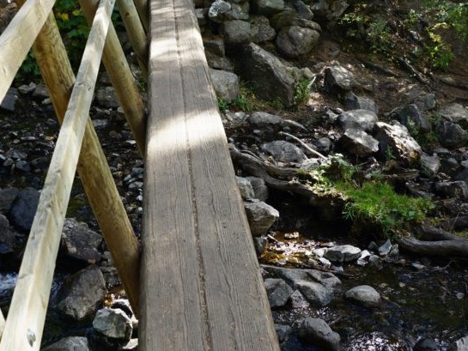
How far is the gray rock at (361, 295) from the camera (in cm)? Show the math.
Opposite edges: (346, 291), (380, 303)
Actual size ≈ 28.0 cm
Apparent size = √((380 − 346)² + (303 − 291)²) = 36 px
Focal length ≈ 670 px
Distance = focal length × actual size ÷ apparent size = 670 × 28.0 ÷ 36 = 521.1 cm
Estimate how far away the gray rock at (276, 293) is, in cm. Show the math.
Opposite edges: (276, 278), (276, 309)
Actual size ≈ 24.1 cm
Apparent size = 309 − 278 = 31 px
Distance = focal length × actual size ÷ apparent size = 670 × 24.1 ÷ 31 = 520.9 cm
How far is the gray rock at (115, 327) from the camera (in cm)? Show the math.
Opposite edges: (92, 325), (132, 325)
Actual size ≈ 27.7 cm
Apparent size = 132 − 92 = 40 px
Distance = focal length × actual size ÷ apparent size = 670 × 27.7 ÷ 40 = 464.0 cm
